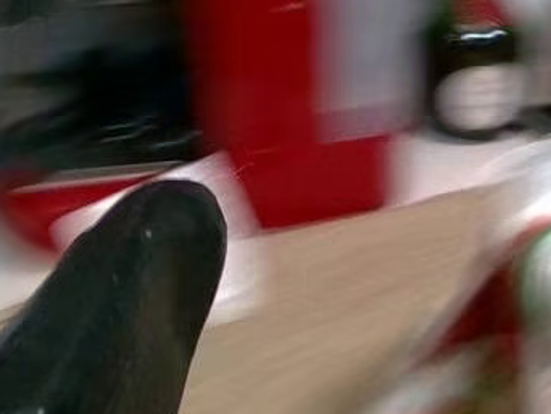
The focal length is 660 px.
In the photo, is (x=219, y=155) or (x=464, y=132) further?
(x=464, y=132)

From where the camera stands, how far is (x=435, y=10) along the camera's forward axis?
1.734 ft

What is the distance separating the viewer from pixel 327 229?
0.394 meters

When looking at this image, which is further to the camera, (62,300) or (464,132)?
(464,132)

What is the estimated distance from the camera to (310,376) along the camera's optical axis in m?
0.273

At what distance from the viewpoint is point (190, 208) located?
0.091m

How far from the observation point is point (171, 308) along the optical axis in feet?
0.271

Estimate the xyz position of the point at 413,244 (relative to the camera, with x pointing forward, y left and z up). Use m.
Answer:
(0.375, -0.080, -0.022)

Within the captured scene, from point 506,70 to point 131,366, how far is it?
0.506 metres

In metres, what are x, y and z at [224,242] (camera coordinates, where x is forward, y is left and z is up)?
(0.104, 0.007, -0.005)

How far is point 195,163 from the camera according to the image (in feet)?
1.311

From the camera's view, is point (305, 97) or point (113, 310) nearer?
point (113, 310)

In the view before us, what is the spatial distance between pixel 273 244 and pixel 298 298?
2.40 inches

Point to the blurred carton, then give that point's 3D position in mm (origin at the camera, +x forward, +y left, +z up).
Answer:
[535, 401], at (159, -64, -48)

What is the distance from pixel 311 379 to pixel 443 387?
10.2 cm

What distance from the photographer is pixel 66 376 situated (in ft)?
0.201

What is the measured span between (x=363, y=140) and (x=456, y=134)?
17.1 centimetres

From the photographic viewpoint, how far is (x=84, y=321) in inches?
2.58
